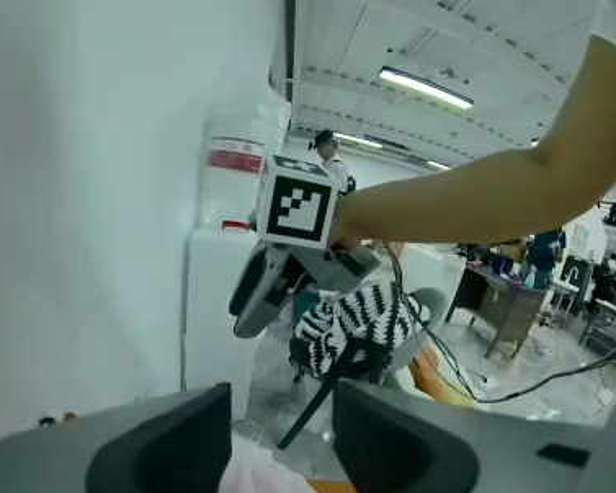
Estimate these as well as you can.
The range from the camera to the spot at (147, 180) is 49.3 cm.
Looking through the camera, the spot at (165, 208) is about 61.0 cm away.
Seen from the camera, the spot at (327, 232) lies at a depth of 22.6 cm.
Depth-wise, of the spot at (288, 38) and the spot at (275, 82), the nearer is the spot at (288, 38).
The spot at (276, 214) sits 20.9 cm from the camera.
